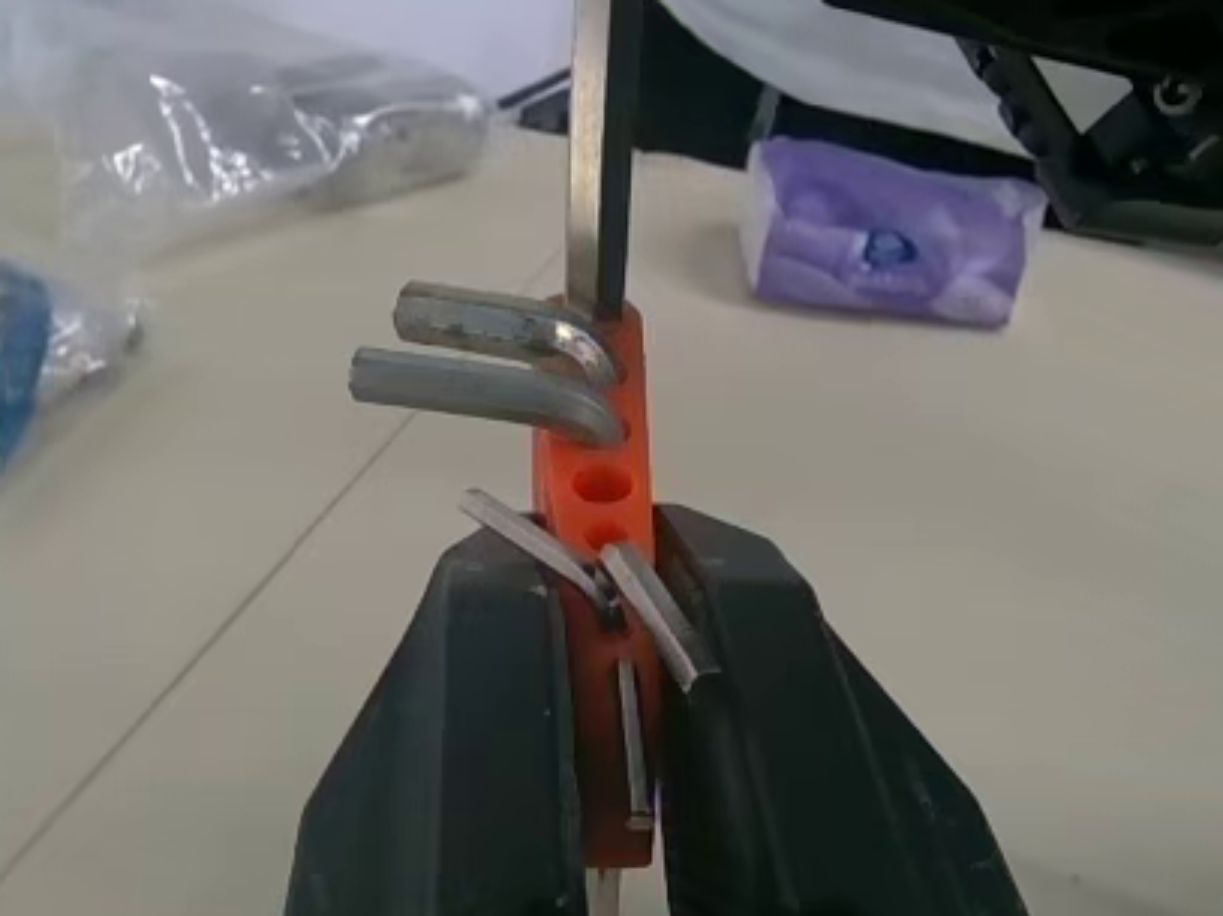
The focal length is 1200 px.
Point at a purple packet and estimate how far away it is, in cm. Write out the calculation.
Location: (851, 229)
Edges: (747, 215), (1027, 253)
Apparent span = sqrt((1027 - 747)**2 + (253 - 215)**2) = 283 px
Real span ~ 12.9 cm
Distance = focal length * real span / apparent span = 1200 * 12.9 / 283 = 54.7 cm
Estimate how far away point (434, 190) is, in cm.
66.4
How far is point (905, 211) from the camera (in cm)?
56.5
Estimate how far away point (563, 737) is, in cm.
6.5
